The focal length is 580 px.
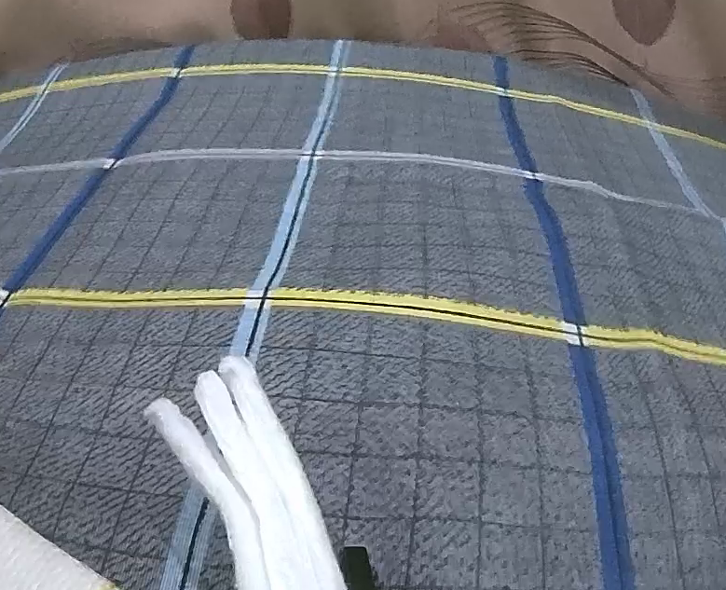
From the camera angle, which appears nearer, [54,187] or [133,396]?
[133,396]

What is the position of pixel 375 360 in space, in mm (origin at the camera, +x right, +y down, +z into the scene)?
(4, 19, 167)

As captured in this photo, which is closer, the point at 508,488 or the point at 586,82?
the point at 508,488

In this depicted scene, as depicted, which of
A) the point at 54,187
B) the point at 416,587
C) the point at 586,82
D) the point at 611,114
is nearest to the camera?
the point at 416,587

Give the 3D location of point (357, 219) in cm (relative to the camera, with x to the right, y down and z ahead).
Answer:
(-0.2, -3.0, 22.7)

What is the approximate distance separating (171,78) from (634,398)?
0.327 meters

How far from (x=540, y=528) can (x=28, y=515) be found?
0.131 metres

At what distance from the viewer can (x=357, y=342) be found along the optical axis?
0.567 ft

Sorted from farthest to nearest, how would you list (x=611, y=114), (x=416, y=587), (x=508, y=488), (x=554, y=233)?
(x=611, y=114) > (x=554, y=233) > (x=508, y=488) > (x=416, y=587)

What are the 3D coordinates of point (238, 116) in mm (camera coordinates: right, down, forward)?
(-66, -102, 306)

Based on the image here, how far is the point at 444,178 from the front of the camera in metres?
0.257

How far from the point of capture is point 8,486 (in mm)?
128

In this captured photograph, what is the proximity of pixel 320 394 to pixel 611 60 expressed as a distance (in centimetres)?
36.1

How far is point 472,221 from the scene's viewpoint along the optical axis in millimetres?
230

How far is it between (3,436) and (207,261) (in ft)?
0.311

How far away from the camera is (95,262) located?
20.6 centimetres

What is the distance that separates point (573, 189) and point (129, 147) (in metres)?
0.225

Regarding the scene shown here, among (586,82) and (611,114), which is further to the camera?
(586,82)

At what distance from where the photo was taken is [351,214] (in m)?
0.229

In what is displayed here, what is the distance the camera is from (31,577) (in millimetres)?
80

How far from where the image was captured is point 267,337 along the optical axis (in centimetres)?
17.3

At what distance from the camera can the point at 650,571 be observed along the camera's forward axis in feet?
0.383

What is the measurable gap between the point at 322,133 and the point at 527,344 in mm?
165
